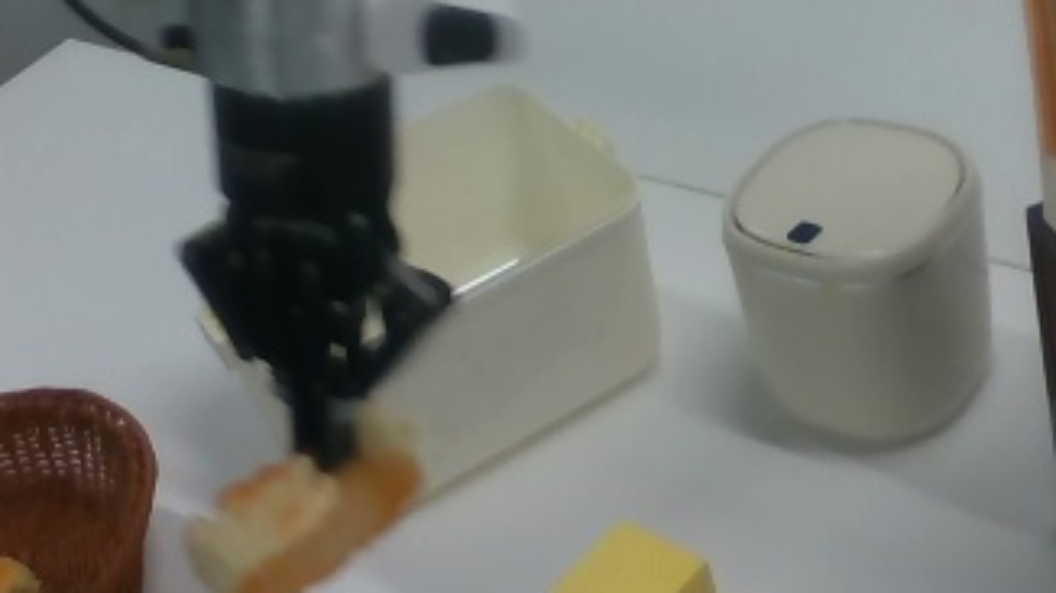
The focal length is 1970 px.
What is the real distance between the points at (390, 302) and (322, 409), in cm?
6.7
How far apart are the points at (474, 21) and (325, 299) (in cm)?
13.3
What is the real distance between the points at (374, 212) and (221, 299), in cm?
9.6
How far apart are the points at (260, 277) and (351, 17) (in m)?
0.13
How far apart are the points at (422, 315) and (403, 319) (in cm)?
0.8
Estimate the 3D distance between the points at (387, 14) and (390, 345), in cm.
13.8
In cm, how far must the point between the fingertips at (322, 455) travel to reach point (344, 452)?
1.8
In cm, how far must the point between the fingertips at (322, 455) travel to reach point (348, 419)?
2.8
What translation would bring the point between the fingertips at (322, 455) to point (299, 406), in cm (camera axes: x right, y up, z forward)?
-0.8, 2.3, -1.7
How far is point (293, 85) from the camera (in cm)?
76.0
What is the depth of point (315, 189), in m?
0.77
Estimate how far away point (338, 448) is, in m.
0.84
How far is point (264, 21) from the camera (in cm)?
73.6
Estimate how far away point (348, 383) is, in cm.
81.2
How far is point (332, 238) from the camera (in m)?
0.79
